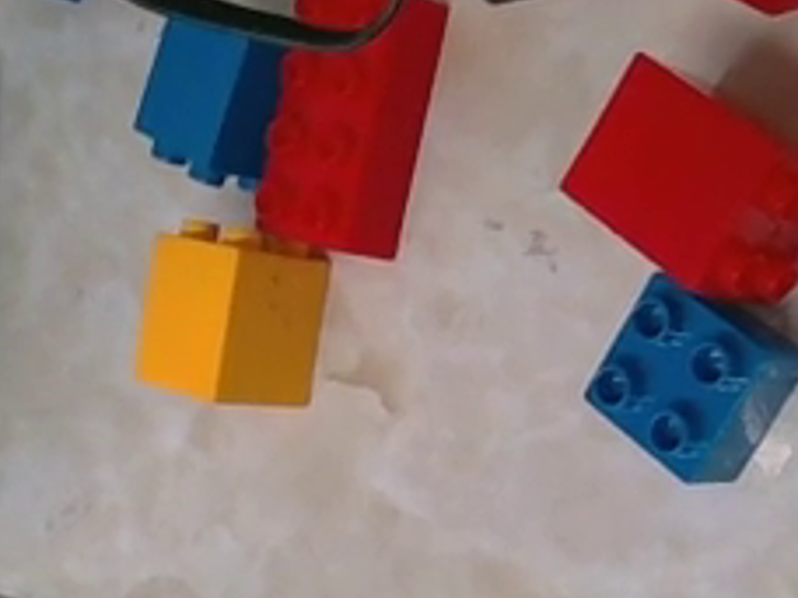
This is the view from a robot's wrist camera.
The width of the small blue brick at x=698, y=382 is 3 centimetres.
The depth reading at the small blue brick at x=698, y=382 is 27 centimetres.
